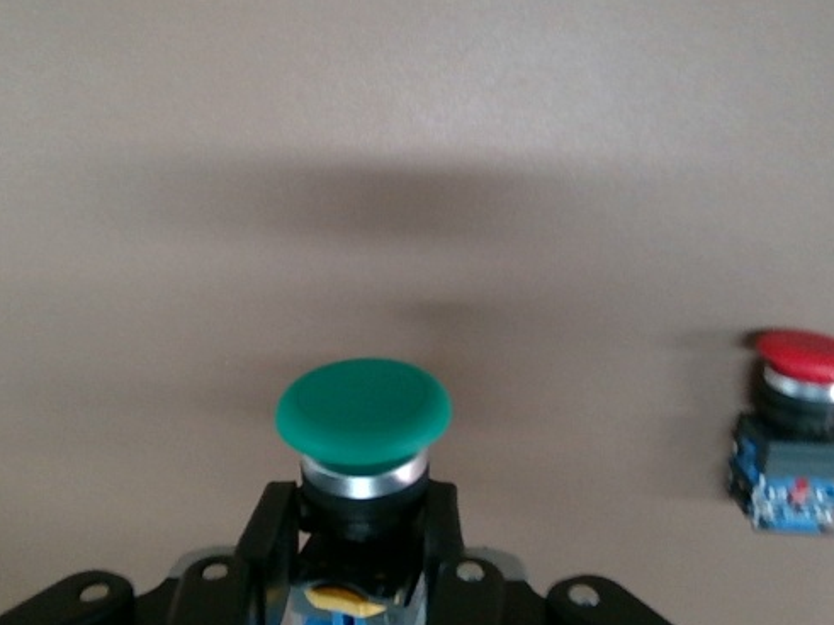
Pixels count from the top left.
**Question:** What's the green-capped button @ [359, 413]'s width?
A: 0.154 m
B: 0.077 m
C: 0.310 m
D: 0.038 m
**Answer:** D: 0.038 m

**Question:** Which one is less deep in the scene, the red-capped button @ [807, 357] or the green-capped button @ [359, 413]?
A: the red-capped button
B: the green-capped button
**Answer:** B: the green-capped button

